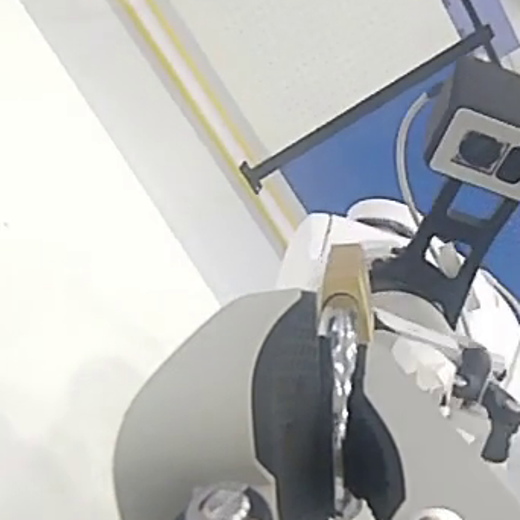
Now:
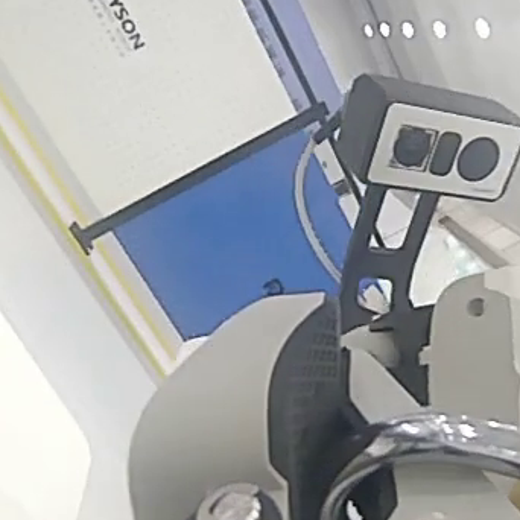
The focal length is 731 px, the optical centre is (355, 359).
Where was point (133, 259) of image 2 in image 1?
[298, 196]
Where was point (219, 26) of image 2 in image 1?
out of view
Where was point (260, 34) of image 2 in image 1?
out of view
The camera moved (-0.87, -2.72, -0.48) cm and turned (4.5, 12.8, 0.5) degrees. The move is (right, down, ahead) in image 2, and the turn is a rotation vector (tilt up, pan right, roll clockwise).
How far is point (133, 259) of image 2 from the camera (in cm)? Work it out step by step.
Same point in image 1: (298, 196)
Lens distortion: small
Without the rotation = (298, 196) rotated by (-4.5, -12.8, -0.5) degrees = (129, 251)
Shift in y = 251 − 259 = -8 px, too small to triangulate
Estimated depth ≈ 322.0 cm
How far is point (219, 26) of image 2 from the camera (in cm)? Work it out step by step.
Same point in image 1: out of view, so can't triangulate
Estimated depth ≈ 284.1 cm
